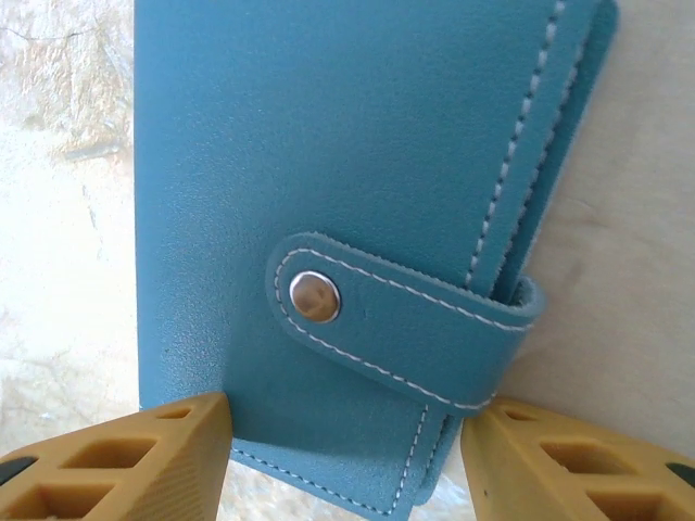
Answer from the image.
Input: Estimate how far from the lens the surface at (350, 226) is.
Output: 6.9 centimetres
Input: Is the surface at (190, 239) more distant from the camera than 5 centimetres?
Output: yes
Input: Depth to the card holder at (327, 141), please.
Output: 6.6 centimetres
Input: Estimate depth: the surface at (586, 129).
Output: 6.4 centimetres
Input: Along the viewing direction, how far away is the surface at (615, 217)?
Output: 6.6 centimetres
Input: What is the depth value of the surface at (521, 252)?
Output: 6.5 centimetres
Input: Give an estimate of the distance between the card holder at (327, 141) and the surface at (615, 217).
Output: 4.6 centimetres
Input: please estimate depth for the surface at (269, 279)
Output: 7.3 centimetres
